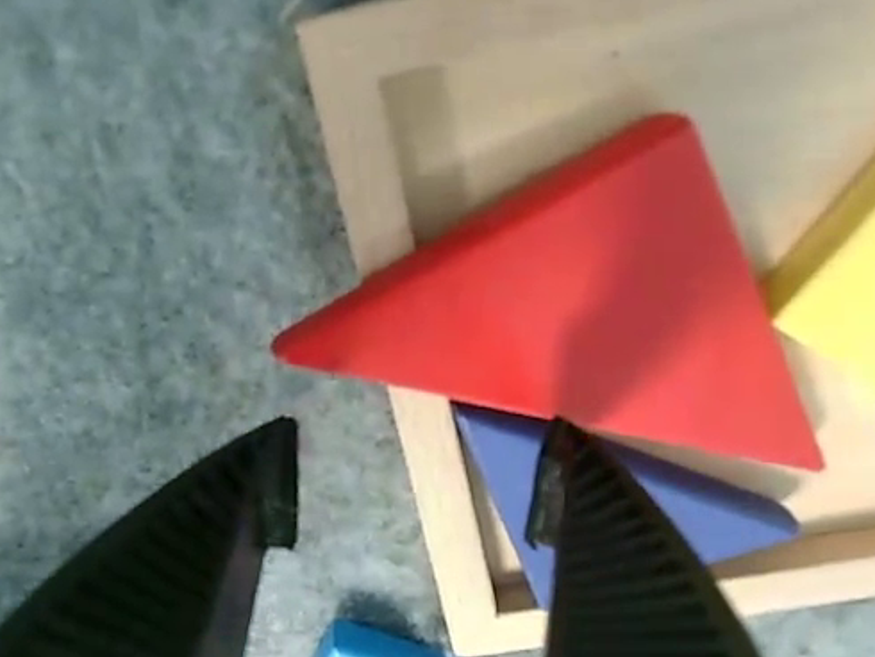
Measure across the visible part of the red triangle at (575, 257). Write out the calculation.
Actual size ~ 4.2 cm
Endpoints: (545, 417), (596, 146)
Size in the image = sqrt((596 - 545)**2 + (417 - 146)**2) = 276 px
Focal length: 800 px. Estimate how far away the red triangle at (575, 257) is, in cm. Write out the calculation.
Distance from the camera = focal length * actual size / size in the image = 800 * 4.2 / 276 = 12.2 cm
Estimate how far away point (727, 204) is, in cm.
12.6
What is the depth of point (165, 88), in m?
0.122
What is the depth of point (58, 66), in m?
0.121
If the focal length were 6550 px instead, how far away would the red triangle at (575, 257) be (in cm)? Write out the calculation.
Distance from the camera = focal length * actual size / size in the image = 6550 * 4.2 / 276 = 99.7 cm
